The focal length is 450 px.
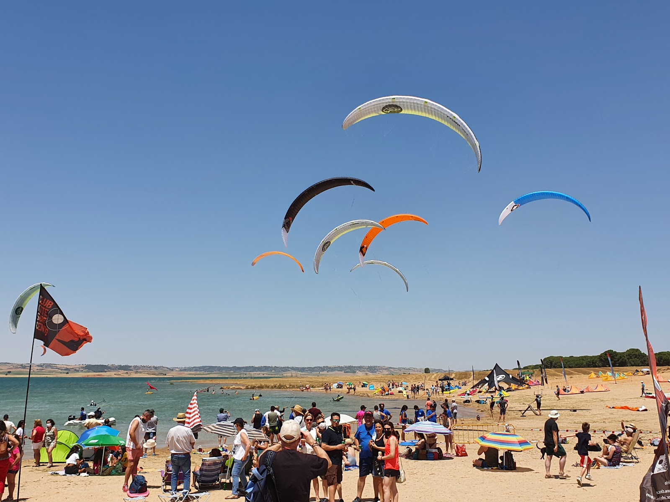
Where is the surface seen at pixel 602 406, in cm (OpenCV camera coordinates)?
(1658, 967, 2806)

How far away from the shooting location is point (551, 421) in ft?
33.4

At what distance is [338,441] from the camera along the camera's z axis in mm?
7535

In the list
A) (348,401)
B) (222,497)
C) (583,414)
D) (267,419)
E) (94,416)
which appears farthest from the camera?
(348,401)

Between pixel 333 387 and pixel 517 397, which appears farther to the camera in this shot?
pixel 333 387

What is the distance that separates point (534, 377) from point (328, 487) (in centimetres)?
7165

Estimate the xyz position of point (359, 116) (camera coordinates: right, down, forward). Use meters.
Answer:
(0.68, -3.81, 12.80)

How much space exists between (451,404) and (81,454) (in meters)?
16.3

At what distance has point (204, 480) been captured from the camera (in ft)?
31.9

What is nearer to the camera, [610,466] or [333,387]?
[610,466]

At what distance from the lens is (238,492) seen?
8.94 m

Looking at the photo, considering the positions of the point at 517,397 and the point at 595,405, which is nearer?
the point at 595,405

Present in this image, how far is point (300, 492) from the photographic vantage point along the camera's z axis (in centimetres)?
377

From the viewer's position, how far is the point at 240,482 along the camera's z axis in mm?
8984

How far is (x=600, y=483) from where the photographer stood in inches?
380

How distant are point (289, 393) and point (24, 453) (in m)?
54.4

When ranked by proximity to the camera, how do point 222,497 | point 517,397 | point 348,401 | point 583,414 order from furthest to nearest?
1. point 348,401
2. point 517,397
3. point 583,414
4. point 222,497

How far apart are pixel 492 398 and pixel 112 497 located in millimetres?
25283

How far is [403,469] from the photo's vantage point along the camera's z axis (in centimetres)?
1144

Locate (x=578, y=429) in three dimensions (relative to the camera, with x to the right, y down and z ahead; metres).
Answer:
(10.51, 7.72, 19.53)

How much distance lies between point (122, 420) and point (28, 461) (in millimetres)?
22727

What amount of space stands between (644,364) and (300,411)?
7841 cm

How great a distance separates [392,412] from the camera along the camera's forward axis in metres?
37.4
